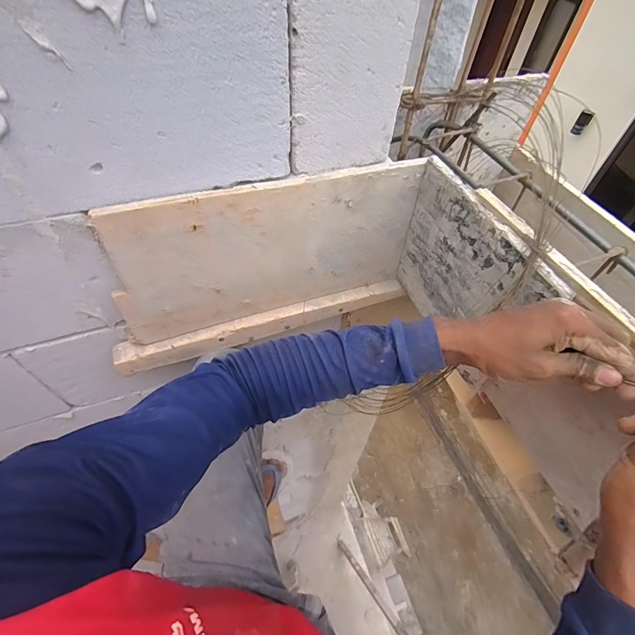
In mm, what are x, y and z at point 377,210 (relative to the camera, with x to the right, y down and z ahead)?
(90, -160, 538)

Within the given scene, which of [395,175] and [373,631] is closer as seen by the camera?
[395,175]

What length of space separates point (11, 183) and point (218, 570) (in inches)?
21.37

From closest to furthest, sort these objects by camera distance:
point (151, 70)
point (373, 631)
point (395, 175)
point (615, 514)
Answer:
point (615, 514) < point (151, 70) < point (395, 175) < point (373, 631)

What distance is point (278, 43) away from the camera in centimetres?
34.7

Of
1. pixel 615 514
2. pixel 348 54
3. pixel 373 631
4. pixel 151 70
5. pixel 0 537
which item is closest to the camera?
pixel 0 537

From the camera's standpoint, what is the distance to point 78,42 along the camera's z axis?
11.65 inches

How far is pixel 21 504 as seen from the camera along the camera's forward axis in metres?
0.19

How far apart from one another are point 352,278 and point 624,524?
480 millimetres

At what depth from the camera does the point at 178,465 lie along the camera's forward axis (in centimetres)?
27.0

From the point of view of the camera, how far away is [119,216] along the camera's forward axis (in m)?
0.40

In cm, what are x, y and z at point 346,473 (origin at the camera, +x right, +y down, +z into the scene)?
(16.1, 86.6, 199.1)

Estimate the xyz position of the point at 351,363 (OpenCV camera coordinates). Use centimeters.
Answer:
(3.4, 4.6, 35.4)

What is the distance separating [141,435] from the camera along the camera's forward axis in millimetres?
268

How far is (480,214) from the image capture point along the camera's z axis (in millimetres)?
428

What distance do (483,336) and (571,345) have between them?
0.07 m

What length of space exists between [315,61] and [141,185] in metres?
0.23

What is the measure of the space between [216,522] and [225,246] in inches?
15.72

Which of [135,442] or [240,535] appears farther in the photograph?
[240,535]

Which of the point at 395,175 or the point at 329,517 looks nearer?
the point at 395,175

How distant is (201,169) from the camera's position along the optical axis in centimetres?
41.5

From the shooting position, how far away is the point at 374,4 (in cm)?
35.1

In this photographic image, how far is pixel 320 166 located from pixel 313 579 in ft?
8.07
